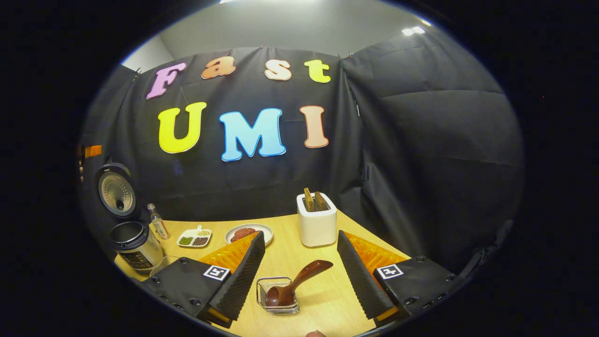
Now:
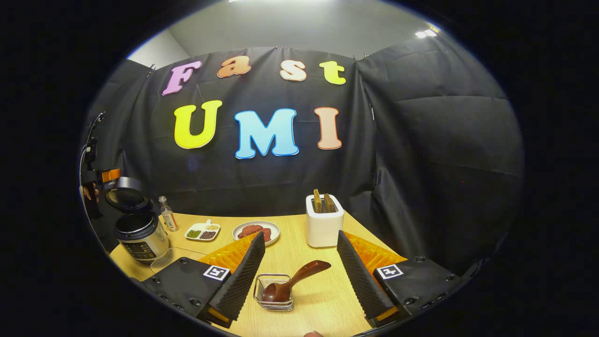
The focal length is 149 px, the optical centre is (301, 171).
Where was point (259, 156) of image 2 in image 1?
[245, 158]
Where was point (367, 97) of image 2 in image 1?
[352, 94]
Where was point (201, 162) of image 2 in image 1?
[187, 167]
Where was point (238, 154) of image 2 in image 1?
[225, 157]
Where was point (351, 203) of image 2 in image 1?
[341, 200]
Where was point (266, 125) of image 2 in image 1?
[251, 126]
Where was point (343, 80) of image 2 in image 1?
[328, 78]
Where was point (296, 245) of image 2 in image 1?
[291, 246]
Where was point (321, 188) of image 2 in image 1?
[311, 187]
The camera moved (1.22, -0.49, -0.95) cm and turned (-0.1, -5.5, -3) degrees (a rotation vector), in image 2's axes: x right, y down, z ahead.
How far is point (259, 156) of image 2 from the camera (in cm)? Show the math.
Same point in image 1: (245, 158)
Lens distortion: small
With the camera's turn undone = (245, 158) rotated by (0.1, 5.5, 3) degrees = (262, 156)
Parallax in x = 262 - 259 = 3 px, too small to triangulate
Depth by eye ≈ 84.0 cm
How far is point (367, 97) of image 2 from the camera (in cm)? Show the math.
Same point in image 1: (352, 94)
Lens distortion: too large to triangulate
Depth by eye ≈ 91.1 cm
